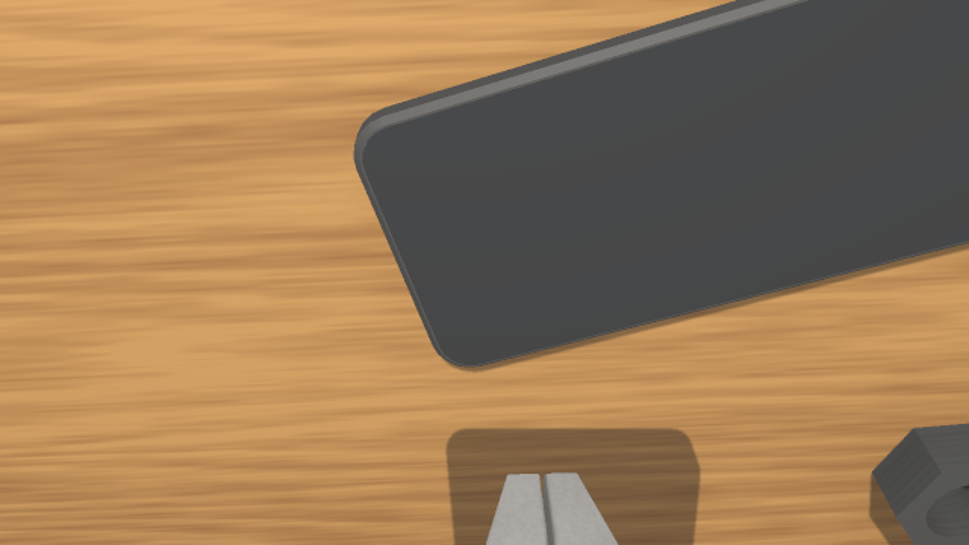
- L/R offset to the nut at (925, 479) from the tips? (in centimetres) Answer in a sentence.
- Centering the tool tip on the nut at (925, 479) calls for a sideways translation of 11 centimetres to the right.
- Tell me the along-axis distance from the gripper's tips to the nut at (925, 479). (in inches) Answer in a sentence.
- In the gripper's forward direction, the gap from the tips to the nut at (925, 479) measures 3 inches.
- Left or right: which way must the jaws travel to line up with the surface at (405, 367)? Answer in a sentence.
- With respect to the fingers, the surface at (405, 367) is located on the left.
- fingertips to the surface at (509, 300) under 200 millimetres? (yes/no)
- Yes
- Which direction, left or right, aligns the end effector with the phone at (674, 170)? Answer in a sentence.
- The side of the gripper that the phone at (674, 170) is on is the right.
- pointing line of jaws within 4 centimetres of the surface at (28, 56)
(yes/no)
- No
